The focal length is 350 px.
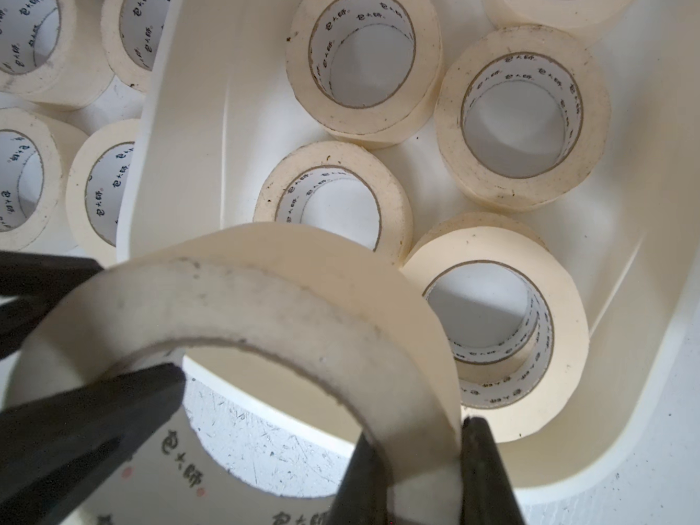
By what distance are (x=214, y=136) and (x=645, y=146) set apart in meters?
0.324

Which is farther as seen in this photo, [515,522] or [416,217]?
[416,217]

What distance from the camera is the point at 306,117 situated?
30.4 centimetres

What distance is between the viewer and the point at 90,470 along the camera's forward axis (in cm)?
9.6

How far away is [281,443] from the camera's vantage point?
0.314 metres

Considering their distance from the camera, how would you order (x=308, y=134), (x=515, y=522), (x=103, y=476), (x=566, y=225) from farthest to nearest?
(x=308, y=134)
(x=566, y=225)
(x=103, y=476)
(x=515, y=522)

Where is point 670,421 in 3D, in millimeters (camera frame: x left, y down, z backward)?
(-236, 110, -225)

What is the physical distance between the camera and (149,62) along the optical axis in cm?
33.6

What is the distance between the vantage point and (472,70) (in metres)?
0.230

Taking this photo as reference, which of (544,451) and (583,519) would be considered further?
(583,519)

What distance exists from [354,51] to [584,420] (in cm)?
30.2

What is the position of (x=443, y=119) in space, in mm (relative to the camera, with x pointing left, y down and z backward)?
(-67, -94, -236)

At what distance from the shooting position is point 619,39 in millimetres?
227

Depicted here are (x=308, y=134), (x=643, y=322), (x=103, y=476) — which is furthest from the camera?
(x=308, y=134)

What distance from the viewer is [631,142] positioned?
8.88 inches

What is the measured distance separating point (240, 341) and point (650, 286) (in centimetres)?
22.1

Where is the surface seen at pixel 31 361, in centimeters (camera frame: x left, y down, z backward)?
(6.9, 2.0, -9.4)

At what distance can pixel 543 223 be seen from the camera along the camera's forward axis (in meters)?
0.246

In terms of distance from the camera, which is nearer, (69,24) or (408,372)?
(408,372)

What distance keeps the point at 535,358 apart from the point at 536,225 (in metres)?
0.098

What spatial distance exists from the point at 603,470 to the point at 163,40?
354 mm

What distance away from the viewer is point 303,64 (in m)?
0.267

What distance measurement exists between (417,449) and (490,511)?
17mm
